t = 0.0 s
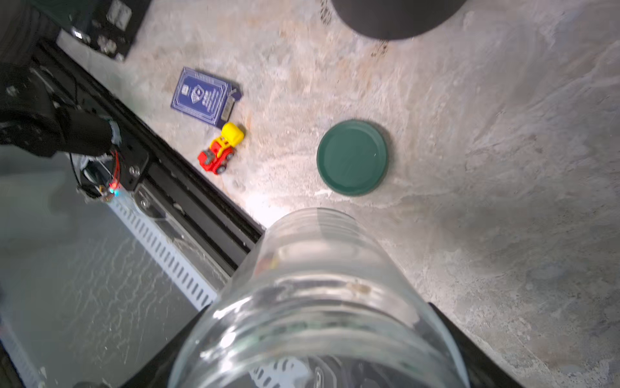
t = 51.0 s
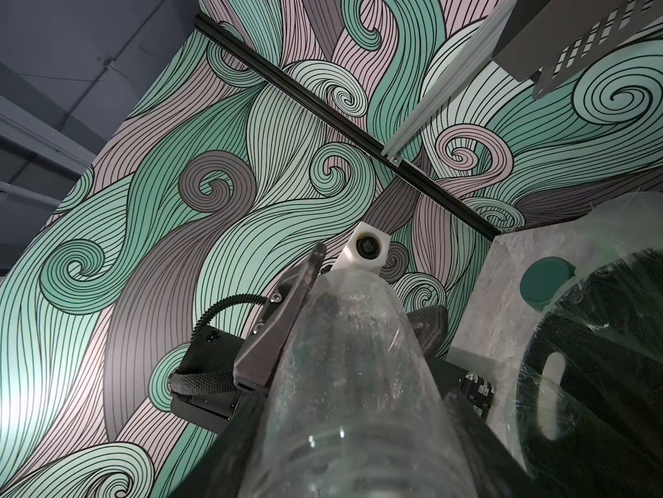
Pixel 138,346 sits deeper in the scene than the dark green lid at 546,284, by twenty-four centimetres.
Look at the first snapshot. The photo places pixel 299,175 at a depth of twenty-nine centimetres.
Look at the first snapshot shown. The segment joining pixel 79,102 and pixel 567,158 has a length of seventy-one centimetres.
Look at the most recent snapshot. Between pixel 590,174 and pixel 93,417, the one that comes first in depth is pixel 590,174.
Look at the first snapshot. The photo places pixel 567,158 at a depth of twenty-one centimetres.
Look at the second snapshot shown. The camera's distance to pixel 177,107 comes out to sixty-eight centimetres.
